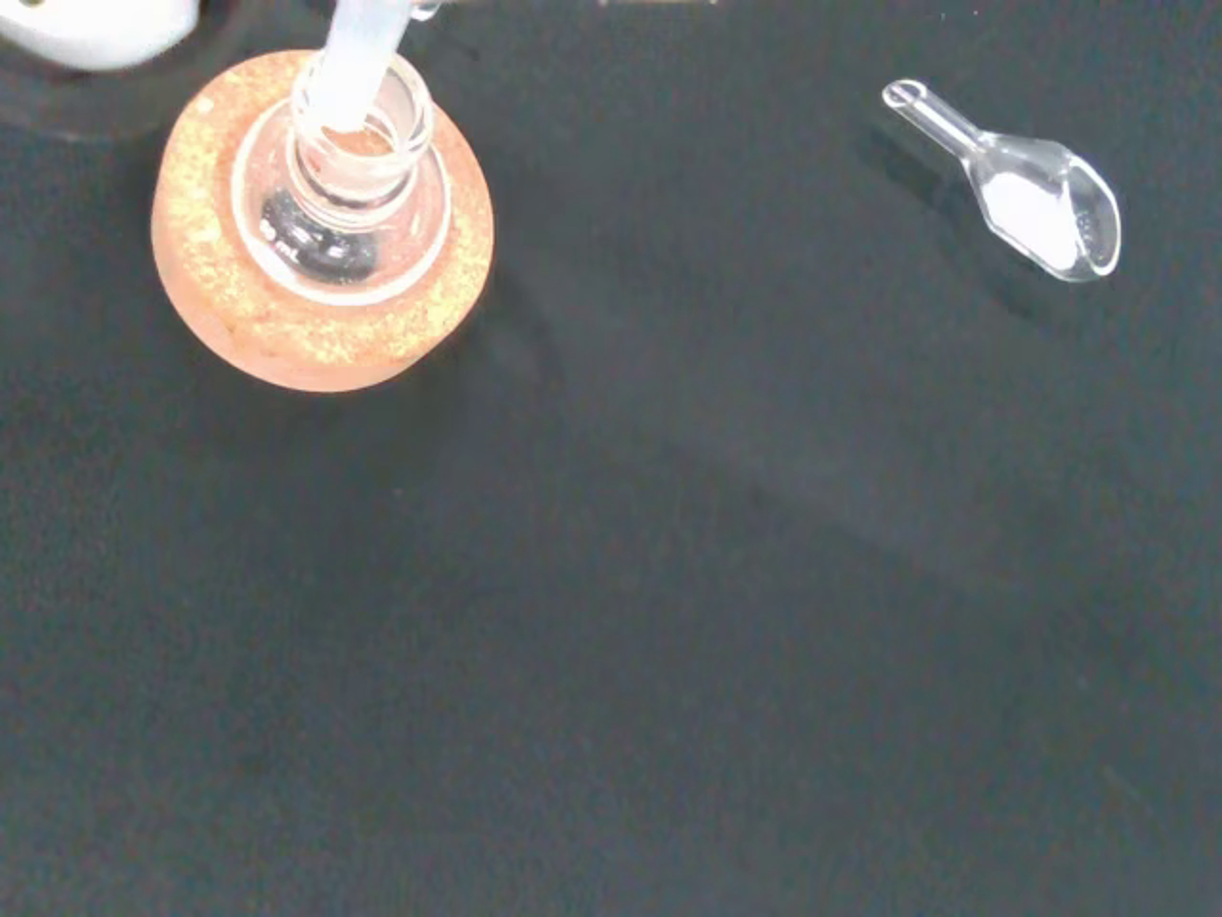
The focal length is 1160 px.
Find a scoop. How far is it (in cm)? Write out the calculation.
Pixel: (1041, 195)
Edges: (888, 84), (1118, 256)
Size in pixels = √((1118 − 888)² + (256 − 84)²) = 287 px
Physical size ≈ 10.5 cm
Distance from the camera = focal length × physical size ÷ size in pixels = 1160 × 10.5 ÷ 287 = 42.4 cm
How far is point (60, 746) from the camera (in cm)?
26.0
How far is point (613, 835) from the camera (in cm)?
31.5
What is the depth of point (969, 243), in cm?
40.5
